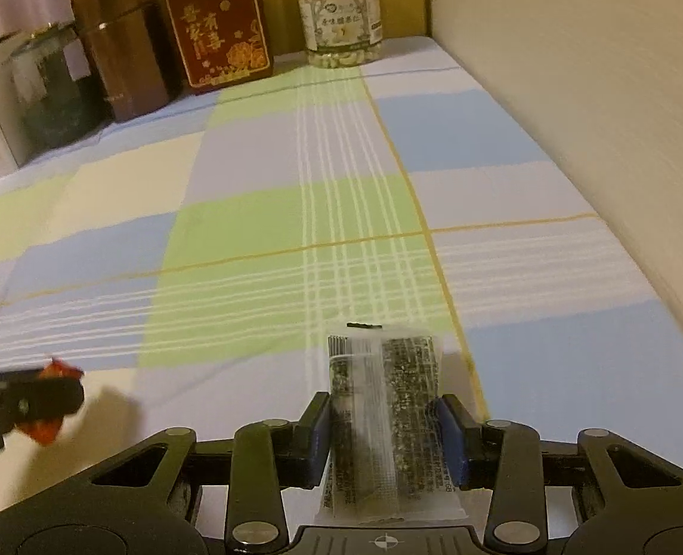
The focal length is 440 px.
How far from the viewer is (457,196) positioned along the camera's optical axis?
0.292m

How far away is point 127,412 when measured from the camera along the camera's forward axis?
208 millimetres

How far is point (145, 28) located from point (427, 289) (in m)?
0.481

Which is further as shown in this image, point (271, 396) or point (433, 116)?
point (433, 116)

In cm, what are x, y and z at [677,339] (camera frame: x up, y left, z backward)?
(-3.1, -17.5, -18.3)

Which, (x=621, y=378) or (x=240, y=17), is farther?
(x=240, y=17)

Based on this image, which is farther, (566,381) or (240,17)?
(240,17)

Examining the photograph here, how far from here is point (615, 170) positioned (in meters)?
0.237

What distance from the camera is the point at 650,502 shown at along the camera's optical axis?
5.2cm

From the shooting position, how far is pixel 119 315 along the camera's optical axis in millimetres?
260

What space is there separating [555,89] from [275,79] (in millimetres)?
341

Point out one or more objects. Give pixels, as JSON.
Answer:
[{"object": "clear seaweed packet", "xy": [384, 410]}]

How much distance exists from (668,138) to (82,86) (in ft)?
2.073

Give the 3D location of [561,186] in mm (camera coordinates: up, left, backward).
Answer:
(66, -155, -285)

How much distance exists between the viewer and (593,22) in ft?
0.704

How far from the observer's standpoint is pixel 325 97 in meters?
0.445

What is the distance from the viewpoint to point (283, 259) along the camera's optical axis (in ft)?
0.893

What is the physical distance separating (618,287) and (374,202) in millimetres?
167
